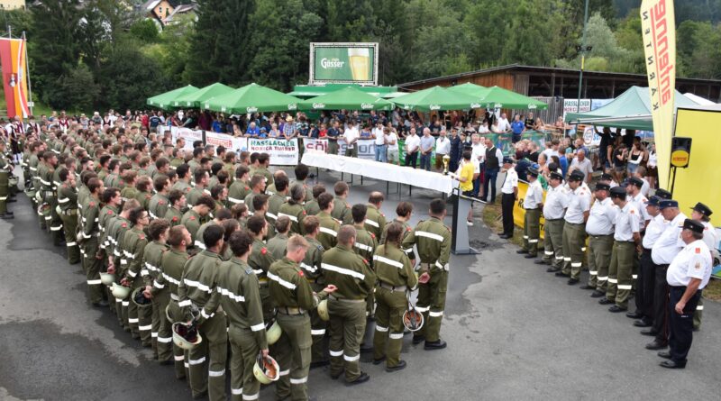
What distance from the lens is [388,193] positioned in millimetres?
16922

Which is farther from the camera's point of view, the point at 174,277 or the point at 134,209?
the point at 134,209

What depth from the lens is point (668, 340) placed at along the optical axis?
7.64m

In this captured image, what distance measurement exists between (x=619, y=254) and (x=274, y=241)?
547cm

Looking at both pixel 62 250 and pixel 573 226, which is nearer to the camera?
pixel 573 226

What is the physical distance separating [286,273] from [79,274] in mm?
6597

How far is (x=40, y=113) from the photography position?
48.7 m

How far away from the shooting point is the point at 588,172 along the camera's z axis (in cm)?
1427

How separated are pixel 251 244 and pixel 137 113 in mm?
27247

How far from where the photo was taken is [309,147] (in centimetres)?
2016

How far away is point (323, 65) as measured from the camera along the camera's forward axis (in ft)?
117

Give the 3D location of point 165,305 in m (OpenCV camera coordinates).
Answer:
(-2.35, 1.27, 6.88)

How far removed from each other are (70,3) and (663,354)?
174ft

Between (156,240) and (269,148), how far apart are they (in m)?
13.4

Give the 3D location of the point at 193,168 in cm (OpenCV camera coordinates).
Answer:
(-377, -71, 1288)

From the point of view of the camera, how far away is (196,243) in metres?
7.41

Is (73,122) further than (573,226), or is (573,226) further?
(73,122)

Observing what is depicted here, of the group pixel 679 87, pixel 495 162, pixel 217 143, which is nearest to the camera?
pixel 495 162

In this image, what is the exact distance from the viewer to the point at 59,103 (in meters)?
48.3

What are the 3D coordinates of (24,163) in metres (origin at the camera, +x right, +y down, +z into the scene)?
(-9.79, -1.08, 16.64)

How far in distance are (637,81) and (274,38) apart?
29.4 m

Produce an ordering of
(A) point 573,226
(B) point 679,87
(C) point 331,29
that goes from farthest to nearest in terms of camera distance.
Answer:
1. (C) point 331,29
2. (B) point 679,87
3. (A) point 573,226

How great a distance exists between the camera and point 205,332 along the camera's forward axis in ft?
19.6
